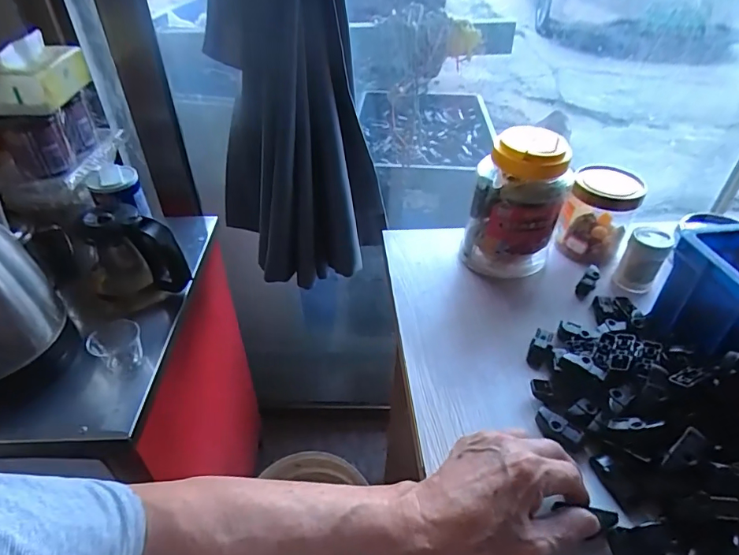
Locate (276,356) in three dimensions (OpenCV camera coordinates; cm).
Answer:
(-27.9, 23.7, 136.8)

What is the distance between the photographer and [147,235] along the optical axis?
56.1 centimetres

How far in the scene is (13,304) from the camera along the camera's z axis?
47.9cm

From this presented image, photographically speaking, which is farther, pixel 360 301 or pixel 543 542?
pixel 360 301

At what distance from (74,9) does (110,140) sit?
0.602ft

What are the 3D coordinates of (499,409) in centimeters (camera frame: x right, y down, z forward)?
(12.7, 12.9, 44.8)

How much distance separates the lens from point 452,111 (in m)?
1.599

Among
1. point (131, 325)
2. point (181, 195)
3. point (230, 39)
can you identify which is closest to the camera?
point (230, 39)

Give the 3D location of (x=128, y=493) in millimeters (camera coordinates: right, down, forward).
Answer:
(-172, 153, 326)

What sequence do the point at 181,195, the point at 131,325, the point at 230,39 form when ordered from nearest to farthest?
the point at 230,39, the point at 131,325, the point at 181,195

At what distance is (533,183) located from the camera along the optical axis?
1.694 feet

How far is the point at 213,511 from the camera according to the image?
329mm

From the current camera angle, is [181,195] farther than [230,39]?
Yes

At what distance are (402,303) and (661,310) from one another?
28.2cm

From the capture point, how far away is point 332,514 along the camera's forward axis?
328 mm

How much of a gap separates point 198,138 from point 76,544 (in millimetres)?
721

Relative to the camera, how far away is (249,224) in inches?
29.51

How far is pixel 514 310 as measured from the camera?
0.565 metres

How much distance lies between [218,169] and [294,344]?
2.108 feet

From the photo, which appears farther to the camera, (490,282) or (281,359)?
(281,359)

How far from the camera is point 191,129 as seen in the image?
840mm

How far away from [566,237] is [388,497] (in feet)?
1.435

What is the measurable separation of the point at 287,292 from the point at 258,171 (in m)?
0.621
